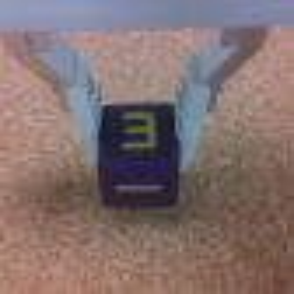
gripper opening for the purple block: 0.034 metres.
measured depth of the purple block: 0.160 metres.
longest extent of the purple block: 0.047 metres.
